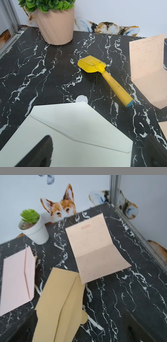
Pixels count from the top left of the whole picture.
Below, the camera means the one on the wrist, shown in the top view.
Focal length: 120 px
1. Distance from the end of the fingers to the white envelope at (72,146), please. Report lengths in meters.
0.147
